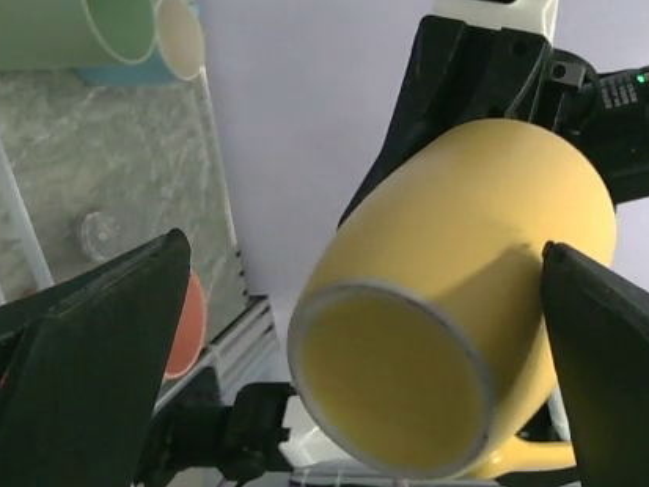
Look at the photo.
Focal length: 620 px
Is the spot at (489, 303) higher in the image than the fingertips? No
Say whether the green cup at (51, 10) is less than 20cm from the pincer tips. No
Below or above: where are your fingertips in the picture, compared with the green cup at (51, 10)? Below
